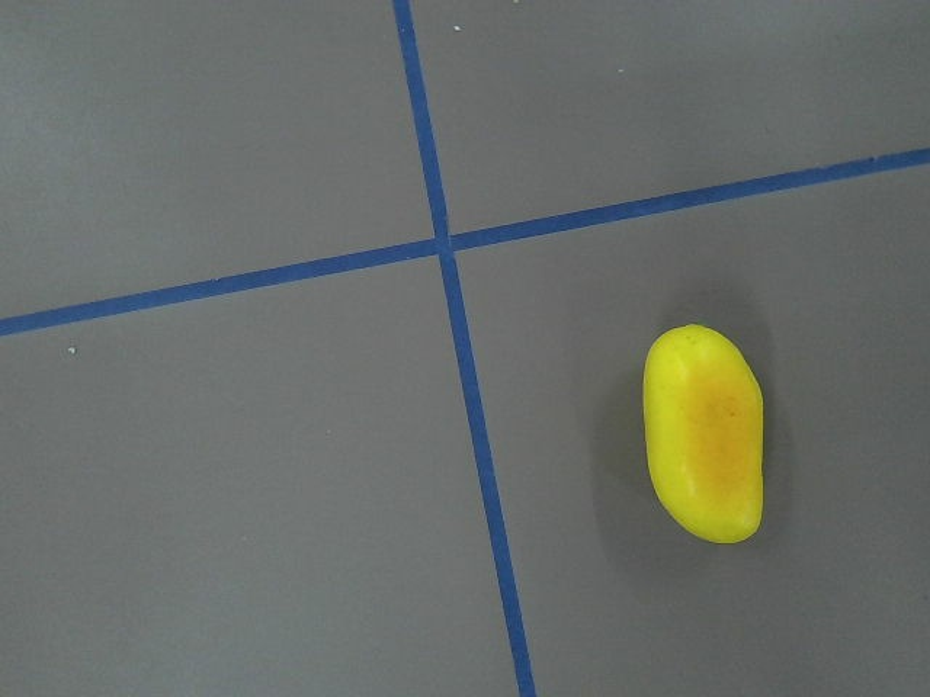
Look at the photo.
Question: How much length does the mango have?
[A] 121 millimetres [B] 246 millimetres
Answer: [A] 121 millimetres

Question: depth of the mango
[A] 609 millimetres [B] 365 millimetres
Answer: [B] 365 millimetres

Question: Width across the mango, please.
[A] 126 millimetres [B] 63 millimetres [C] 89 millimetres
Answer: [B] 63 millimetres

